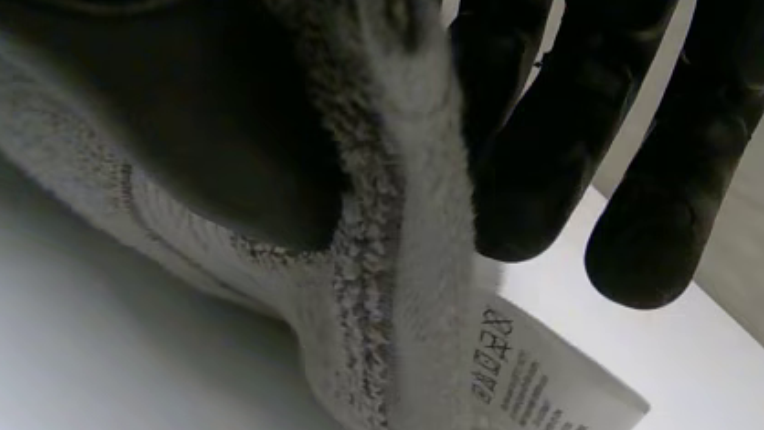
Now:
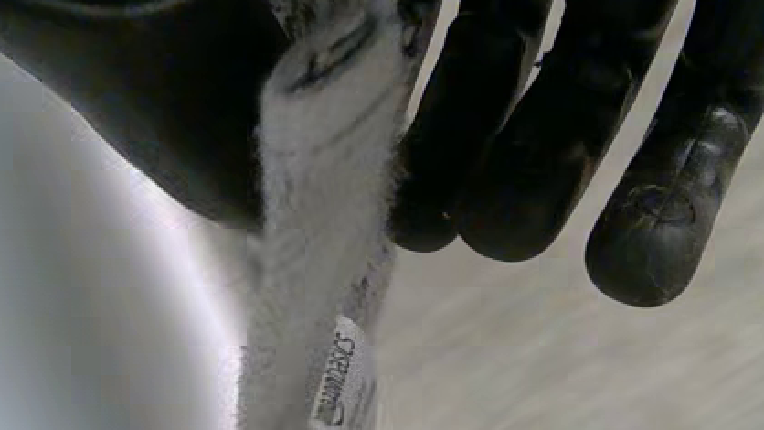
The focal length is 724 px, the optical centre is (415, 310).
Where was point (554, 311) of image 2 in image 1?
out of view
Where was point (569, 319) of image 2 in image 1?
out of view
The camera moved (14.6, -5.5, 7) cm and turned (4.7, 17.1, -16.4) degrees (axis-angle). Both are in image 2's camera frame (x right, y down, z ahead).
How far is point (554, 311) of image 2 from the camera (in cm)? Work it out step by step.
Same point in image 1: out of view, so can't triangulate
Estimated depth ~ 57.5 cm
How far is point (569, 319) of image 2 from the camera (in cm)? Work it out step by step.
Same point in image 1: out of view, so can't triangulate
Estimated depth ~ 57.0 cm
